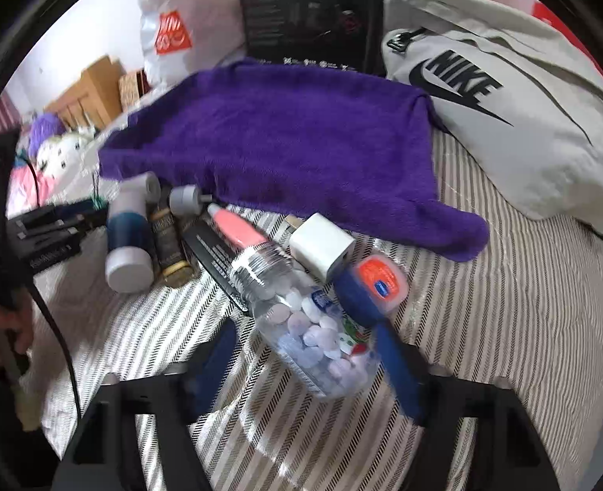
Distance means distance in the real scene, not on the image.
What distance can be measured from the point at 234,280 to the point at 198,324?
0.047 metres

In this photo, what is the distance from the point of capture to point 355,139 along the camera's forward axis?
20.4 centimetres

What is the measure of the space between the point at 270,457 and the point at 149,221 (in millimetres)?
181

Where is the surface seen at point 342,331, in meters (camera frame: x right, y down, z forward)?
(0.017, 0.036, 0.095)

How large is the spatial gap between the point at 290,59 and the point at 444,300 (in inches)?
15.74

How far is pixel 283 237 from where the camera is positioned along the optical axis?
0.518 feet

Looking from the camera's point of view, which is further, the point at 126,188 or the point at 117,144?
the point at 117,144

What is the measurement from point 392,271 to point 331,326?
2.03 inches

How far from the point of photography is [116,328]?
12.5 centimetres

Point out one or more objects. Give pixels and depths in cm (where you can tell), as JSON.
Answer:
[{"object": "blue-and-white canister", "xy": [126, 239], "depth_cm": 12.8}, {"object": "white charger plug", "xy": [322, 247], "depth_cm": 12.5}, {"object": "gold-trimmed dark bottle", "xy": [169, 243], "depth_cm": 15.0}, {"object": "orange-lidded blue tin", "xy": [375, 286], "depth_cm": 12.0}, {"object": "flat black box", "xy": [214, 247], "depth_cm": 14.5}, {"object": "bedspread", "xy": [518, 306]}]

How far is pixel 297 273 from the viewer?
110 millimetres

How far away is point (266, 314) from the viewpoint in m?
0.101

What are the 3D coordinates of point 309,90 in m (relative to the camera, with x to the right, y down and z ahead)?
(0.008, -0.192, 0.254)

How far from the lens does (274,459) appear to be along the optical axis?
0.088 m

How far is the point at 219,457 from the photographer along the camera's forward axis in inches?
3.43

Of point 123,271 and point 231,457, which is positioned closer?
point 231,457

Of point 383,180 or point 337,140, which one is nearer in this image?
point 383,180

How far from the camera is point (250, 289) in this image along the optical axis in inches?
4.17
